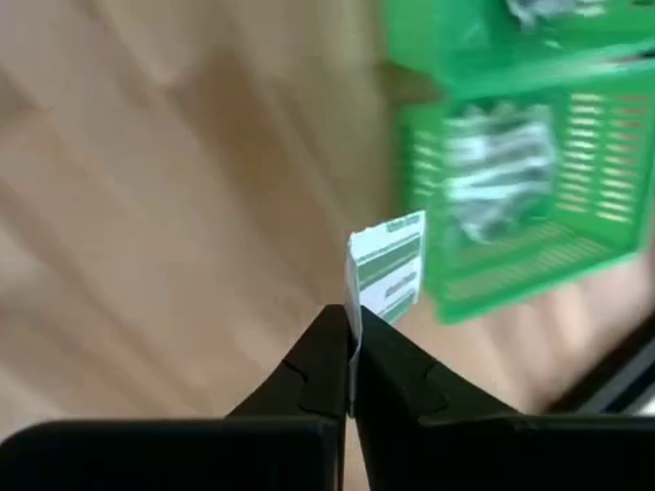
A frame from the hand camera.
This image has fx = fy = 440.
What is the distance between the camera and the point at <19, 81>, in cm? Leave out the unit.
16.5

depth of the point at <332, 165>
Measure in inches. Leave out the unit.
9.4

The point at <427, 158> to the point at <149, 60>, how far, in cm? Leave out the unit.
13.4

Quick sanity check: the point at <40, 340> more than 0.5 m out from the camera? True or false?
False

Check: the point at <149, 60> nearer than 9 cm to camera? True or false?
False

